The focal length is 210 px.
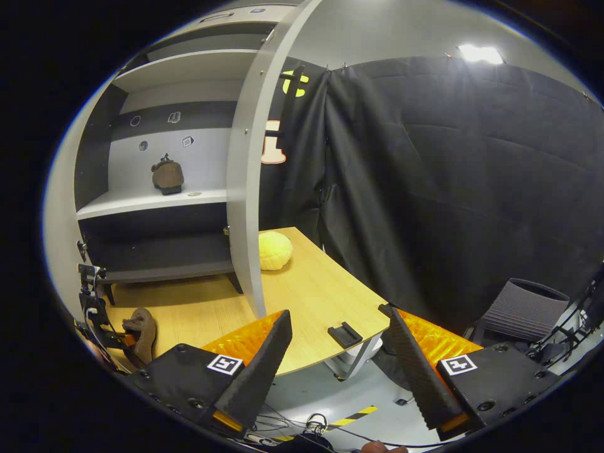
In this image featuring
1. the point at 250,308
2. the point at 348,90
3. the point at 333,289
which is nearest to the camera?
the point at 250,308

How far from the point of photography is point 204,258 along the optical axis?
0.510m

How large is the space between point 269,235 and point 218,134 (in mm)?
456

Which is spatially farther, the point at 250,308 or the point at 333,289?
the point at 333,289

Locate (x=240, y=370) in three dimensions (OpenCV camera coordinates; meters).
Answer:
(-0.033, 0.073, 0.066)

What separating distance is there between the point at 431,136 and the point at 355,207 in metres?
0.529

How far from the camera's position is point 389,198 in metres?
0.844

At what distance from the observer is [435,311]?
0.712m

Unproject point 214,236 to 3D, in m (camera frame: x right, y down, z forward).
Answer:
(-0.301, 0.037, 0.635)

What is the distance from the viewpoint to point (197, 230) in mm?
667

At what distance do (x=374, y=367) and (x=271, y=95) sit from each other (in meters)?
1.500

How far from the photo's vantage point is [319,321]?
492 millimetres

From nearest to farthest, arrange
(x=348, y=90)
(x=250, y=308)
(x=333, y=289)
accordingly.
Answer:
(x=250, y=308), (x=333, y=289), (x=348, y=90)

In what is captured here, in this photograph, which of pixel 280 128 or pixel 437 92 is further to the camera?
pixel 280 128

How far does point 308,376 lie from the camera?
2.895 ft

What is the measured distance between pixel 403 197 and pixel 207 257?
78.9 centimetres

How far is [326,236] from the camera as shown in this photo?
1.118 metres

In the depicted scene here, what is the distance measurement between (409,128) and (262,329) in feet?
3.121

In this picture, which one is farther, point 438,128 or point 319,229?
point 319,229

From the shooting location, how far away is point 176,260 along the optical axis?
0.482 metres

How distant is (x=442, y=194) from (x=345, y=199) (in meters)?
0.503

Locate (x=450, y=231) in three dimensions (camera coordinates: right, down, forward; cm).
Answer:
(58.6, 2.2, 63.6)

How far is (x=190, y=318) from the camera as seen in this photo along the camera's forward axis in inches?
17.43
